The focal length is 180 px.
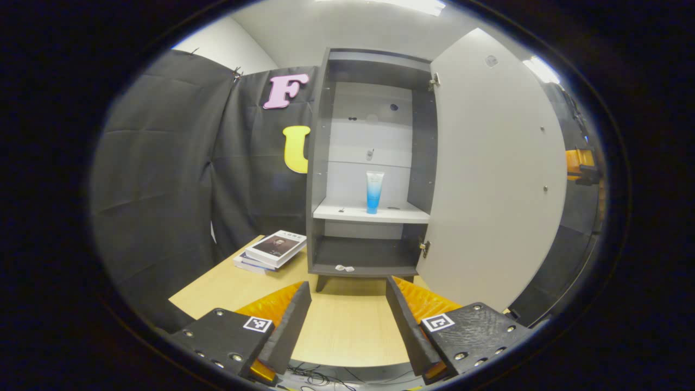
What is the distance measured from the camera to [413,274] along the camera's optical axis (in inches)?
20.02

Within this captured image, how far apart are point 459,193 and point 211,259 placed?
137.2cm

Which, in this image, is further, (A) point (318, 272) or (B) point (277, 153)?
(B) point (277, 153)

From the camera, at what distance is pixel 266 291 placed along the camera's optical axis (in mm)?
516

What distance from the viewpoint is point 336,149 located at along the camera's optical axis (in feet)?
2.49

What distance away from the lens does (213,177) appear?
91.0 cm

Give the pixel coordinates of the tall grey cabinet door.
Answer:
(497, 178)

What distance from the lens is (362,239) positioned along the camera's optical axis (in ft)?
2.57

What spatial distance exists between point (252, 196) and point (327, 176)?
581 millimetres

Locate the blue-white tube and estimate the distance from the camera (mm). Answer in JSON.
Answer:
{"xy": [374, 190], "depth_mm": 519}

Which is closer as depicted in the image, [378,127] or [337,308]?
[337,308]

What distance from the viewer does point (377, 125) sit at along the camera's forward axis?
2.430 ft

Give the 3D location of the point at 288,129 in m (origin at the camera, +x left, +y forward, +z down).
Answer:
(0.370, 0.971, -0.484)

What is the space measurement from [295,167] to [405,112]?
70.6cm

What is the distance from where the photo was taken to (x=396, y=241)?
2.513 ft

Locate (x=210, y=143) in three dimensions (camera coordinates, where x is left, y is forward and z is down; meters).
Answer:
(0.927, 0.856, -0.415)

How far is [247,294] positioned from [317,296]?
0.895 feet

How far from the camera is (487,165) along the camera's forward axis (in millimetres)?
252

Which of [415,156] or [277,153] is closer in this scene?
[415,156]
